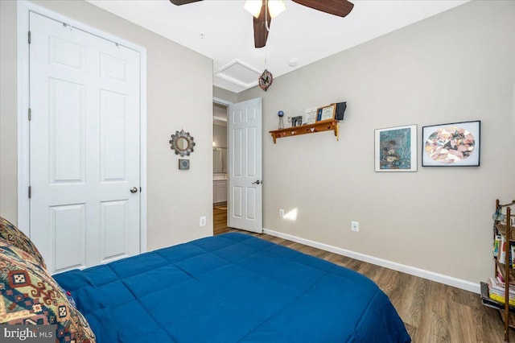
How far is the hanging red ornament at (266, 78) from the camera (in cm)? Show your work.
Endpoints: (271, 72), (259, 87)
Real size ≈ 25.8 cm
Apparent size = sqrt((271 - 259)^2 + (87 - 72)^2) = 19 px
Focal length ≈ 220 px
Distance = focal length * real size / apparent size = 220 * 25.8 / 19 = 298.7 cm
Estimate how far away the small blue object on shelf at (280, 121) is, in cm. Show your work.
Endpoints: (280, 110), (280, 129)
Real size ≈ 31.5 cm
Apparent size = 129 - 110 = 19 px
Distance = focal length * real size / apparent size = 220 * 31.5 / 19 = 364.7 cm
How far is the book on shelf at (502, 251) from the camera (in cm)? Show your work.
Endpoints: (503, 236), (501, 263)
Real size ≈ 20.9 cm
Apparent size = sqrt((503 - 501)^2 + (263 - 236)^2) = 27 px
Distance = focal length * real size / apparent size = 220 * 20.9 / 27 = 170.3 cm
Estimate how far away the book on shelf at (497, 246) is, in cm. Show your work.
Endpoints: (498, 235), (495, 257)
Real size ≈ 18.8 cm
Apparent size = sqrt((498 - 495)^2 + (257 - 235)^2) = 22 px
Distance = focal length * real size / apparent size = 220 * 18.8 / 22 = 188.0 cm
